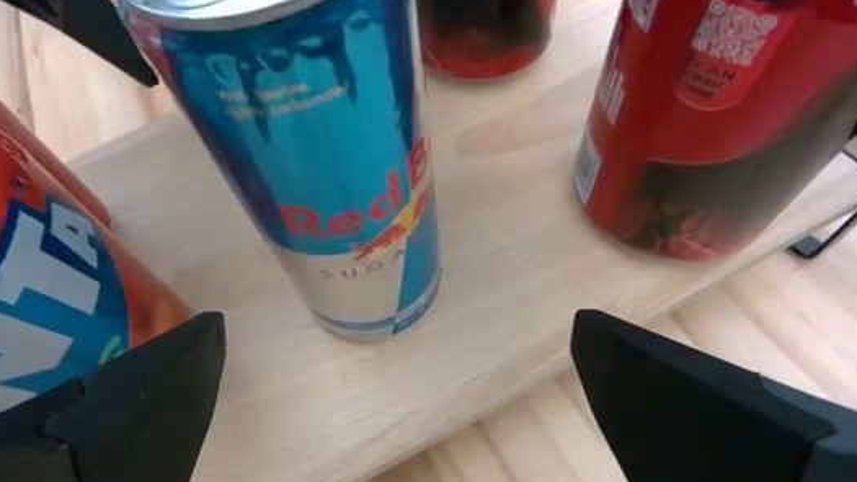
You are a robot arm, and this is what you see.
The horizontal offset in the image from the tool tip to the Red Bull can at (270, 22) is 23 mm left.
In the eye-in-hand camera, the up/down gap between the gripper's aim and the Red Bull can at (270, 22) is 58 mm up.
